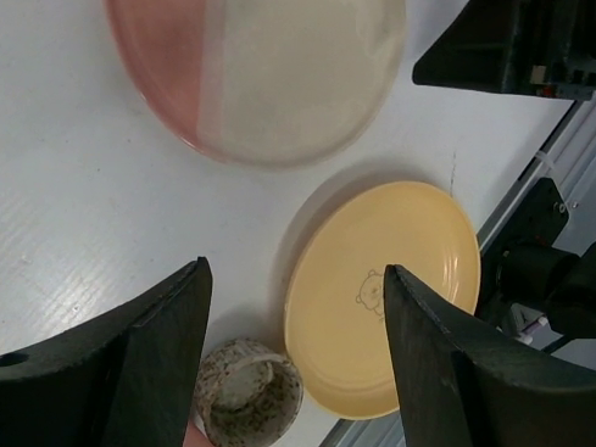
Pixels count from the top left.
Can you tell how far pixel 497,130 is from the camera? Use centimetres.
~44.1 centimeters

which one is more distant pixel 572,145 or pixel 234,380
Pixel 572,145

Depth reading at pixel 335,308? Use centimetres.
~38.3 centimeters

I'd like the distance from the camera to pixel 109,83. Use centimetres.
~27.3 centimeters

